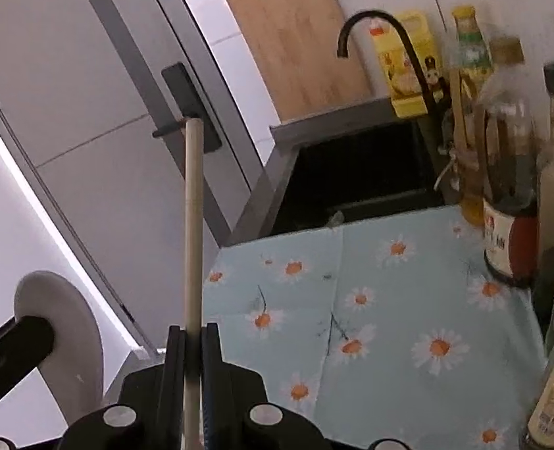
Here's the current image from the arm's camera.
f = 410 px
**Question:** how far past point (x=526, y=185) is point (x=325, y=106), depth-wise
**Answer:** 66.5 cm

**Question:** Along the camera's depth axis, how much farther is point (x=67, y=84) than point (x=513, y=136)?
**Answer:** 80.2 cm

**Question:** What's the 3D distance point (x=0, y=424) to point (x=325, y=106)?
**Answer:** 157.1 cm

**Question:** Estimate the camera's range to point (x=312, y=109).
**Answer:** 102.3 cm

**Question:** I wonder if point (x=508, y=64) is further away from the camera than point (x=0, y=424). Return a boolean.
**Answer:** False

